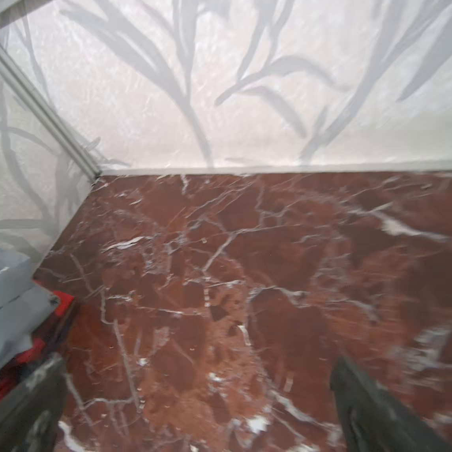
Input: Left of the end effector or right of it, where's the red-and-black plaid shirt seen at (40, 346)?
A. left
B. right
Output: A
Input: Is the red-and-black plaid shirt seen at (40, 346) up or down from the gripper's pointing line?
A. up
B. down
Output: B
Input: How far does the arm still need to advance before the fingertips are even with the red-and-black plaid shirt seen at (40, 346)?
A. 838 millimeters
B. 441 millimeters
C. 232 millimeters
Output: C
